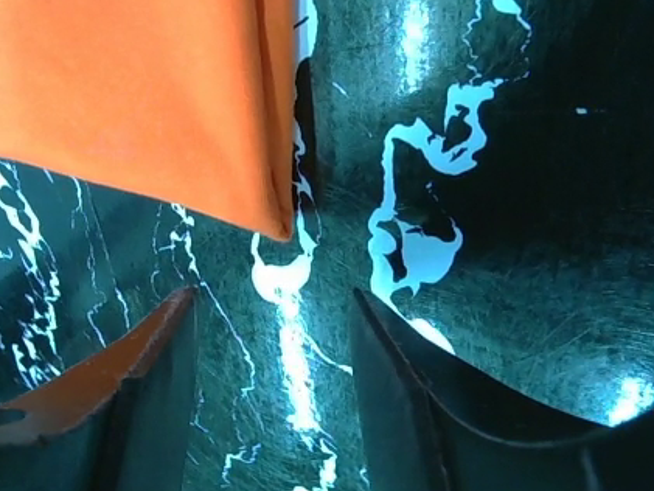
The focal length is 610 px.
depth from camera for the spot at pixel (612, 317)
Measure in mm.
I'd estimate 131 millimetres.
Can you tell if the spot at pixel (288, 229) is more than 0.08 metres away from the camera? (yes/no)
Yes
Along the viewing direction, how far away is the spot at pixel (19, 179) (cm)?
Roughly 22.3 centimetres.
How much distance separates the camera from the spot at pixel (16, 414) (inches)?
I'd estimate 2.8 inches.
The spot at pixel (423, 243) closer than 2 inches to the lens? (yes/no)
No
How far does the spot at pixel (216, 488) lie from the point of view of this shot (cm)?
Depth: 26.8 centimetres.
